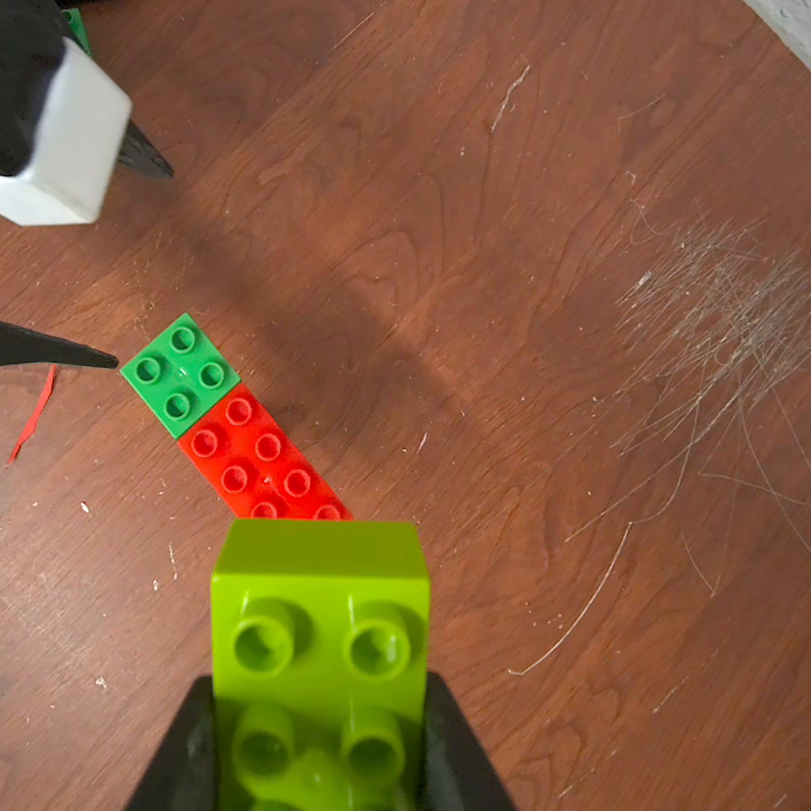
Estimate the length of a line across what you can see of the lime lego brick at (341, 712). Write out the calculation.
Real span ≈ 3.1 cm
Edges: (216, 712), (422, 712)
Apparent span = 422 - 216 = 206 px
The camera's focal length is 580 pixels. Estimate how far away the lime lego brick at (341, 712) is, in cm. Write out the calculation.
Distance from the camera = focal length * real span / apparent span = 580 * 3.1 / 206 = 8.7 cm
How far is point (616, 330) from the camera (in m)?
0.377
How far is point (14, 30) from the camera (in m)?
0.121
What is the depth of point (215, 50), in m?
0.360
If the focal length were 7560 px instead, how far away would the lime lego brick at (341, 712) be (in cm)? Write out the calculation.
Distance from the camera = focal length * real span / apparent span = 7560 * 3.1 / 206 = 113.8 cm
